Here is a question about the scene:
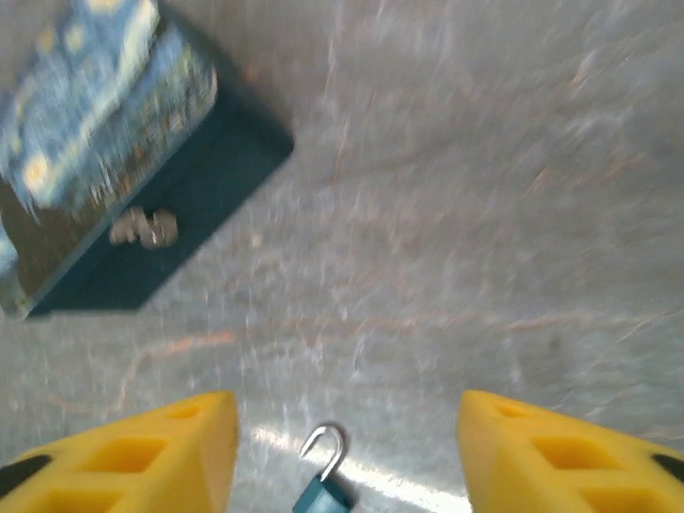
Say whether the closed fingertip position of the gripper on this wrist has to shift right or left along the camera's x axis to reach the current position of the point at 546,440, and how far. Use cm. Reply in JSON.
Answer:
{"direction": "right", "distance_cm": 3.4}

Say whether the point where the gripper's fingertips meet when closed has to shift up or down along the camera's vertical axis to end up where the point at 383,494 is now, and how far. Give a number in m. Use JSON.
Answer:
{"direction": "down", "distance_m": 0.086}

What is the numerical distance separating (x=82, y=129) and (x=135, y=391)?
170 millimetres

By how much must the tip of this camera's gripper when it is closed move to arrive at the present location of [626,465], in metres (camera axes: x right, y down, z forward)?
(0.041, -0.004, -0.032)

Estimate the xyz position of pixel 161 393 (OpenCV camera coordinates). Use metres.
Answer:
(-0.120, 0.092, 0.270)

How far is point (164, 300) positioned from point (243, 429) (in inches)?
3.95

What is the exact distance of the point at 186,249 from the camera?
26.2cm

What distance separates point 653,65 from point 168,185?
9.15 inches

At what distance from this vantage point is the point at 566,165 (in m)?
0.194

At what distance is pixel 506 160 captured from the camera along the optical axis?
8.07 inches

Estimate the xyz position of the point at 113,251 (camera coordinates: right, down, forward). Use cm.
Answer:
(-12.3, -0.1, 22.0)

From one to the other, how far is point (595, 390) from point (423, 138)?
0.145m

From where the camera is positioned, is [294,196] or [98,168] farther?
[294,196]

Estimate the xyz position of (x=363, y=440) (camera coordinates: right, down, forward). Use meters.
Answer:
(0.009, 0.097, 0.215)

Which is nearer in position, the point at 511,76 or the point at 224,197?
the point at 511,76

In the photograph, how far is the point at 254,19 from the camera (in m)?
0.278

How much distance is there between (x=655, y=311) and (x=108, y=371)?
325 millimetres

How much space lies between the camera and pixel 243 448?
24.2 centimetres

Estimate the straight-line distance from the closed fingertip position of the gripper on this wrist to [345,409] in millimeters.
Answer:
137

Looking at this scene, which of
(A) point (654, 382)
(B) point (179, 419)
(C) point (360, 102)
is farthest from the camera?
(C) point (360, 102)

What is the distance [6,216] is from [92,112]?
8.1 centimetres

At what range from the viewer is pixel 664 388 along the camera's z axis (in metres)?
0.170

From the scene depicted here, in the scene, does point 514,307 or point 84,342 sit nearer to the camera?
point 514,307

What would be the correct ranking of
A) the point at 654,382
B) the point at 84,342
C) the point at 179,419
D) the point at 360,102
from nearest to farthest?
the point at 179,419
the point at 654,382
the point at 360,102
the point at 84,342

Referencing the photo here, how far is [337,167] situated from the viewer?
24.1 centimetres

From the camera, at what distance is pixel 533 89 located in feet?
0.669

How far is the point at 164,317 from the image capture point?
0.277m
